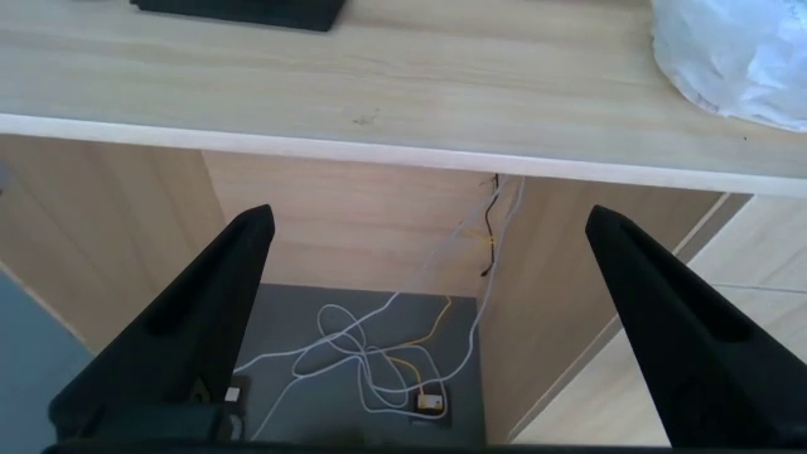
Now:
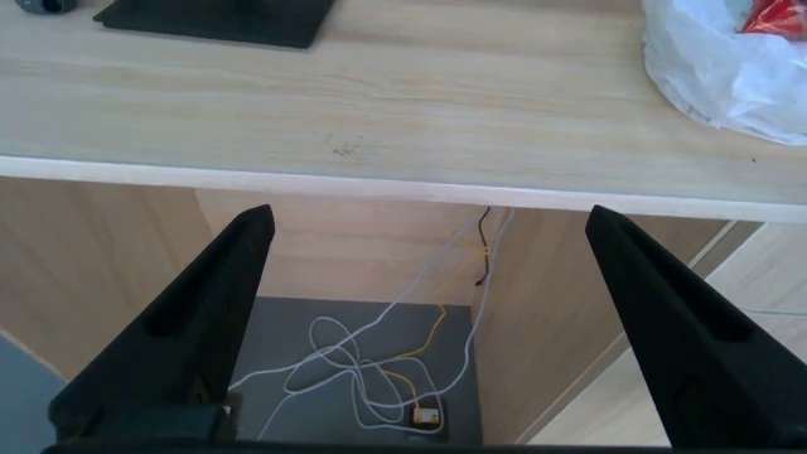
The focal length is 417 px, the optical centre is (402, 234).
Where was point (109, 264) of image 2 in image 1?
[129, 241]
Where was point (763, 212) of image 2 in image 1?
[755, 185]
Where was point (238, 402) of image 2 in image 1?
[247, 385]
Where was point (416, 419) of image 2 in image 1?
[420, 404]
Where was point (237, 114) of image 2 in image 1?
[264, 87]
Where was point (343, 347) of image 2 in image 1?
[349, 333]
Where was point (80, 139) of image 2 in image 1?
[122, 105]
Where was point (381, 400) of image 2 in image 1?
[386, 385]
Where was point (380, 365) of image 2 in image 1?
[385, 352]
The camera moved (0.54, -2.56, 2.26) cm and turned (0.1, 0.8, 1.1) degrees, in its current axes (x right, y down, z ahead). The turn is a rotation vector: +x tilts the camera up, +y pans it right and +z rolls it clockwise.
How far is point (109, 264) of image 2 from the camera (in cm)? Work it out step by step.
In image 1: (129, 241)
Lens distortion: small
With the camera's turn undone = (129, 241) rotated by (-0.1, -0.8, -1.1) degrees = (121, 247)
Parallax in y = 247 - 264 = -17 px
Pixels from centre = 247 - 234 = 13 px
Depth = (focal length × move down - pixels from centre × move ahead) / parallax = (417 × (-2.56) - 13 × 2.26) / (-17) = (-1067.52 - 29.38) / (-17) = -1096.9 / (-17) = 64.5 cm
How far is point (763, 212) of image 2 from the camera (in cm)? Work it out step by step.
In image 1: (755, 185)
Lens distortion: small
With the camera's turn undone = (755, 185) rotated by (-0.1, -0.8, -1.1) degrees = (744, 180)
Parallax in y = 180 - 212 = -32 px
Pixels from centre = 180 - 234 = -54 px
Depth = (focal length × move down - pixels from centre × move ahead) / parallax = (417 × (-2.56) - (-54) × 2.26) / (-32) = (-1067.52 - (-122.04)) / (-32) = -945.48 / (-32) = 29.5 cm
